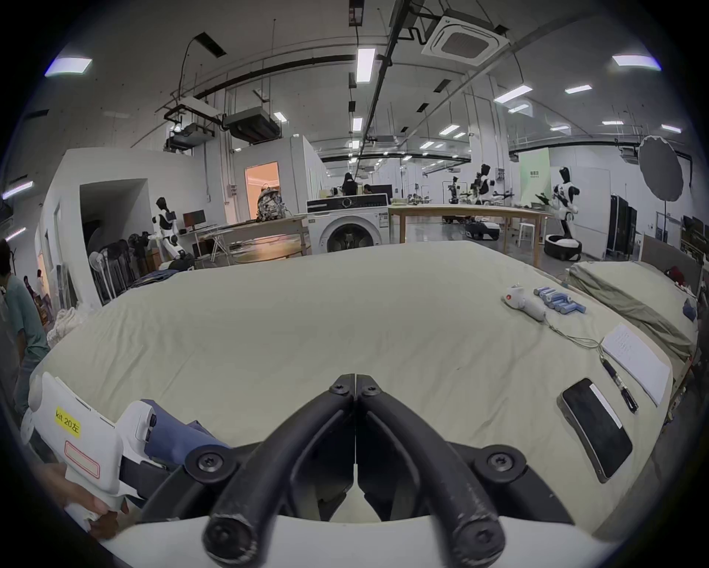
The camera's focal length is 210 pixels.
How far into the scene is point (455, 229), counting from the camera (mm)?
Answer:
Around 5305 millimetres.
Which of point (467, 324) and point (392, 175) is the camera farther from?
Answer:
Point (392, 175).
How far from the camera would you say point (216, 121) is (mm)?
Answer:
Around 3570 millimetres.
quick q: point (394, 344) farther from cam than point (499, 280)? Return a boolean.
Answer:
False
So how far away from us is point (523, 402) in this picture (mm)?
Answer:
Around 186 millimetres.
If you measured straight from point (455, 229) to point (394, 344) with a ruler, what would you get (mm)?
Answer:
Around 5898 millimetres.
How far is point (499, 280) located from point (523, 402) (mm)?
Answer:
Around 445 millimetres.
